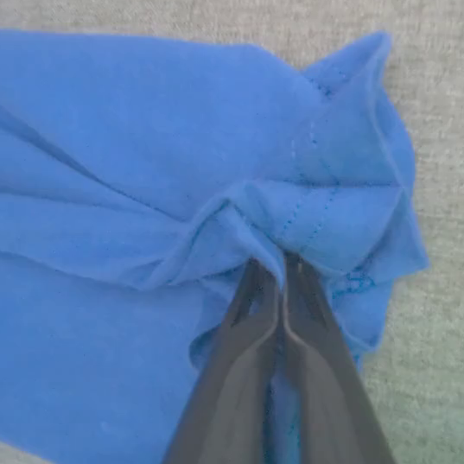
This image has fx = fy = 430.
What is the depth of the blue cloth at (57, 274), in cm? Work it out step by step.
Physical size: about 13.4 cm
Endpoints: (45, 457), (74, 34)
Size in pixels = sqrt((74 - 45)^2 + (457 - 34)^2) = 424 px
Depth = focal length * physical size / size in pixels = 430 * 13.4 / 424 = 13.6 cm
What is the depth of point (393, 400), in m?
0.096
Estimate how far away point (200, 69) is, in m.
0.110
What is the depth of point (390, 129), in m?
0.094
